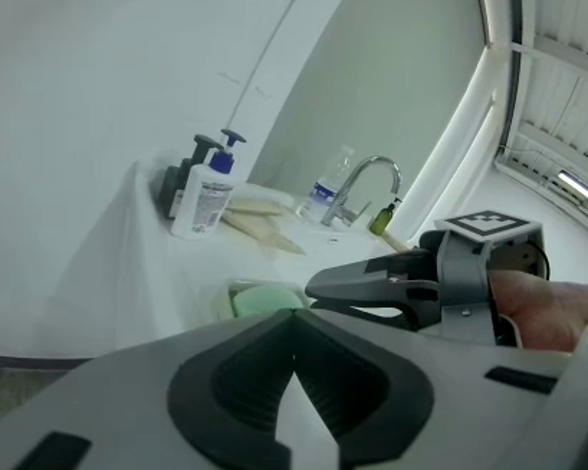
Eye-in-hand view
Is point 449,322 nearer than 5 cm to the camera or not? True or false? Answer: false
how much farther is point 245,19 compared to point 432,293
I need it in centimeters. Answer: 12.5 cm
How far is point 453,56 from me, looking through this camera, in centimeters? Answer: 87.5 cm
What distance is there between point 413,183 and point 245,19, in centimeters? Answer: 167.0 cm
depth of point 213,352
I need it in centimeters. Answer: 7.1 cm
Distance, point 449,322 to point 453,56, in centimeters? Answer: 163.2 cm
